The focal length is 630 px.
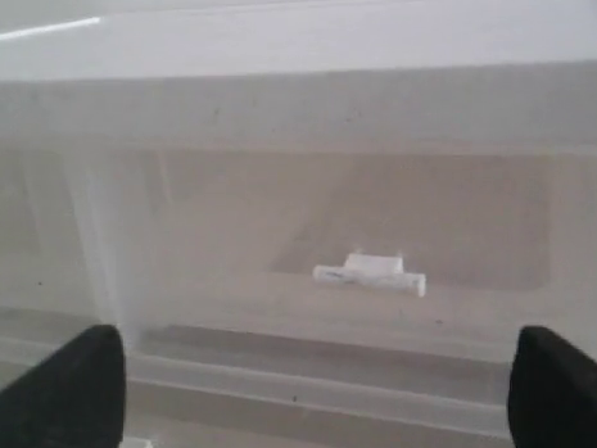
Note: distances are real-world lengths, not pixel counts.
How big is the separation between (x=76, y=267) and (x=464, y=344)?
124 millimetres

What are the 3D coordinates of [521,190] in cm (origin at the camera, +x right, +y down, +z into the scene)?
(5.6, -0.8, 15.6)

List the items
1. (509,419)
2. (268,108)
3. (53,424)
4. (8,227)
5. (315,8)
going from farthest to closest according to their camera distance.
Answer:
(315,8)
(8,227)
(268,108)
(509,419)
(53,424)

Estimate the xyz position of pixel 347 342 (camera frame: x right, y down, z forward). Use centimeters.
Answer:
(1.5, 3.7, 20.0)

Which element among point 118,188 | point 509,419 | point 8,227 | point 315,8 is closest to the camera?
point 509,419

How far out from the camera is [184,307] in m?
0.217

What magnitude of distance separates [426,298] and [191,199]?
76 millimetres

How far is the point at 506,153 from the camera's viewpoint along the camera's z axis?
0.457 feet

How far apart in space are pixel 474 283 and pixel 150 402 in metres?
0.120

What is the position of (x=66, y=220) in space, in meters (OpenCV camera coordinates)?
(-0.072, -0.001, 0.201)

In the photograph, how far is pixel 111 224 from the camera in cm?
19.7

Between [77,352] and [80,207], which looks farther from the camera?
[80,207]

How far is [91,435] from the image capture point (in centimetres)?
10.7

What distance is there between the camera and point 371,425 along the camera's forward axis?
20.8cm

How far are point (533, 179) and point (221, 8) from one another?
1.030 ft

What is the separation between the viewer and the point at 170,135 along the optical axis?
17.0cm

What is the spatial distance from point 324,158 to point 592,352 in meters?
0.089

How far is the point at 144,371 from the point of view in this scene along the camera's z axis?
0.727 feet

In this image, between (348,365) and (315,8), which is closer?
(348,365)

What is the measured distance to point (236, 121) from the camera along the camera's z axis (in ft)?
0.526

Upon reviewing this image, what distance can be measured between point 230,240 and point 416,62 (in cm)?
8.3

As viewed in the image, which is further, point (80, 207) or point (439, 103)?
point (80, 207)

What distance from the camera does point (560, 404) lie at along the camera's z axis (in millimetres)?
99
